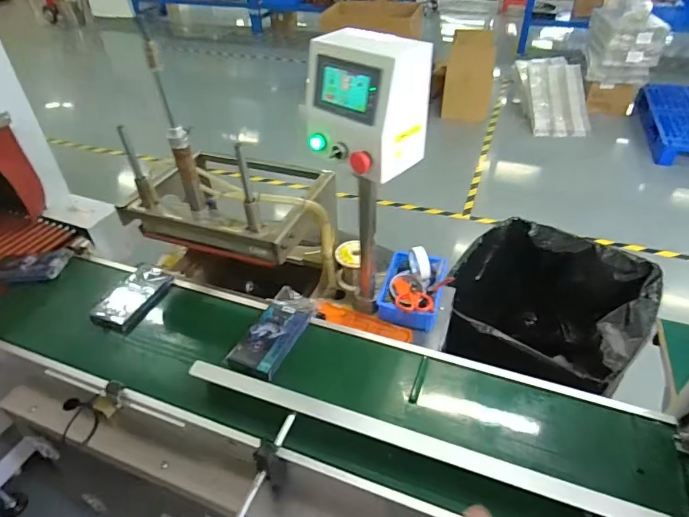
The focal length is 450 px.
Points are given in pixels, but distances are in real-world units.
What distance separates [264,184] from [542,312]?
1.768 meters

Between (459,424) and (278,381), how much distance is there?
1.073ft

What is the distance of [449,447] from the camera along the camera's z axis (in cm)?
69.7

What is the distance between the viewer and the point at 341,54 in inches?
27.95

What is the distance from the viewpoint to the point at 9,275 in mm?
1047

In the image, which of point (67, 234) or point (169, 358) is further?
point (67, 234)

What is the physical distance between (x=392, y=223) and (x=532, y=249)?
3.923ft

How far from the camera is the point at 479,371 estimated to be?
2.699 ft

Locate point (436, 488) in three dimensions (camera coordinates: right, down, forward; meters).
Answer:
(0.142, 0.354, 0.694)

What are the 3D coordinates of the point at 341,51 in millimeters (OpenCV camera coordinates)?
(-5, -325, 709)

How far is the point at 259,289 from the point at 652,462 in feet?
3.449

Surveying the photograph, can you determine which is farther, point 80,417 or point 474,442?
point 80,417

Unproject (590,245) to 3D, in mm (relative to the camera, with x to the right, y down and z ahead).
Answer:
(758, -41, 1384)

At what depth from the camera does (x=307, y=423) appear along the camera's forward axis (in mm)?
740

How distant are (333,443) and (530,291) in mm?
1054

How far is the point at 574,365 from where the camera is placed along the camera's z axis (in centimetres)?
150.6

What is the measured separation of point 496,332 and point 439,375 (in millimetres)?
406

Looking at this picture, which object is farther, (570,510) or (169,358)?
(169,358)

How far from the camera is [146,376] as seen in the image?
90.1cm

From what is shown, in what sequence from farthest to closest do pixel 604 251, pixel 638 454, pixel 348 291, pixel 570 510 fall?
pixel 604 251 > pixel 348 291 > pixel 638 454 > pixel 570 510

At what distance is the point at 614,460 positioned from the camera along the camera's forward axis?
692 millimetres

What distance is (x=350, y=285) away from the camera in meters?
1.123

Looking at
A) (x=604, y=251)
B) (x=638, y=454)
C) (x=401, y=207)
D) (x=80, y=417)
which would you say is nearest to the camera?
(x=638, y=454)
